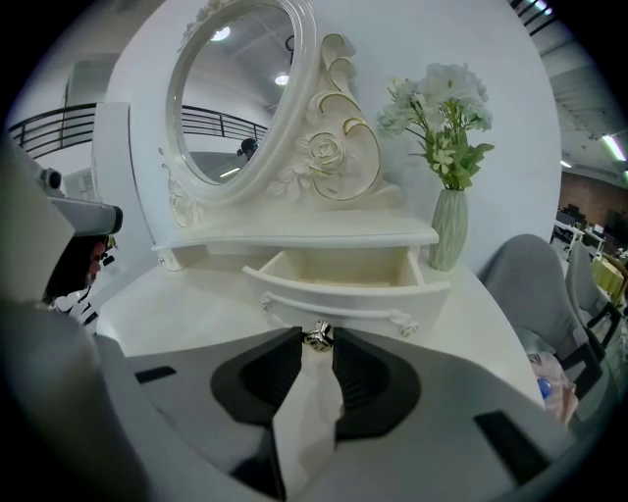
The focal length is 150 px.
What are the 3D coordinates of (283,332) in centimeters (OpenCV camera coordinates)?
(-2.2, 5.5, 9.3)

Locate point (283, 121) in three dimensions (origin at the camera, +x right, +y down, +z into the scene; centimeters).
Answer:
(-5.5, -22.2, 20.0)

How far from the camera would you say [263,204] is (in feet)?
0.98

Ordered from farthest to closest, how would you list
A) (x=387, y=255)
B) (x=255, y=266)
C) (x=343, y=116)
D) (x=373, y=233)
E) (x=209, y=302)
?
(x=255, y=266) → (x=209, y=302) → (x=343, y=116) → (x=387, y=255) → (x=373, y=233)

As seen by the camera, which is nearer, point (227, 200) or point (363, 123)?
point (363, 123)

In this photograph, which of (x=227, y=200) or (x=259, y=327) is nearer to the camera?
(x=259, y=327)

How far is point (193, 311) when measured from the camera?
0.664ft

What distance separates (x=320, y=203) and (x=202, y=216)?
1.210 ft

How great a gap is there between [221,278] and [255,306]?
14.3 cm

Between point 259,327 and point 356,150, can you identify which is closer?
point 259,327

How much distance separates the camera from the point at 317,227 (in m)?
0.18

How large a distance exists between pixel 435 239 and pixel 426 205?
0.13 meters

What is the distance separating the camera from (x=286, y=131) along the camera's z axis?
0.21 meters

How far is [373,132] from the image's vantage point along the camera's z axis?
7.06 inches

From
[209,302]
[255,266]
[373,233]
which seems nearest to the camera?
[373,233]

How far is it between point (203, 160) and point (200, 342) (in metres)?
0.47

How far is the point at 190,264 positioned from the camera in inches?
14.55

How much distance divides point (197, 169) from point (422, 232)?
56.8cm

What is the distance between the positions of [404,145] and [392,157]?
2.7cm

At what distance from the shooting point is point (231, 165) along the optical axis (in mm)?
317

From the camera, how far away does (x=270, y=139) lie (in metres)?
0.22

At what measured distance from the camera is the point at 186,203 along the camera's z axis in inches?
14.53

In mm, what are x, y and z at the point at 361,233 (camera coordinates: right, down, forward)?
(44, -18, 139)
